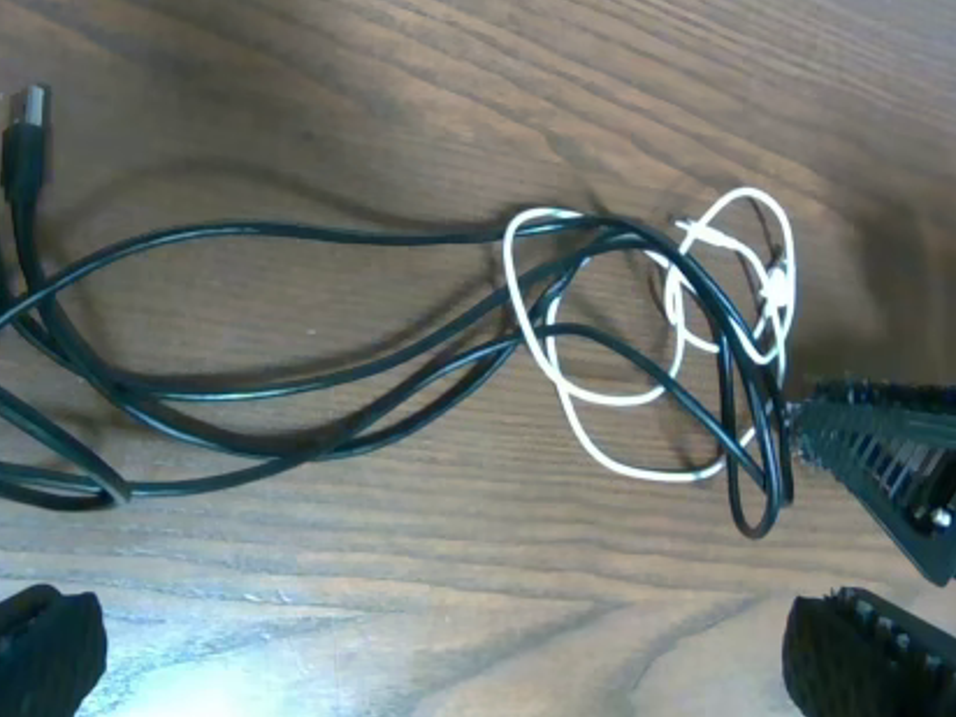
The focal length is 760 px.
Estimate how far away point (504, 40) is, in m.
0.309
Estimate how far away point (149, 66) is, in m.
0.249
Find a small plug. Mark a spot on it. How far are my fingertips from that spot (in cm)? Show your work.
Where the fingertips would meet: at (444, 633), depth ≈ 9.5 cm
Small plug: at (24, 135), depth ≈ 22.8 cm
Forward = object depth - fingertip depth = 22.8 - 9.5 = 13.3 cm
Right of the fingertips ≈ -12.9 cm
Down from the fingertips ≈ -10.4 cm
Distance = √(forward² + right² + down²) = √(13.3² + (-12.9)² + (-10.4)²) = 21.2 cm
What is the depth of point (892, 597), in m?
0.382
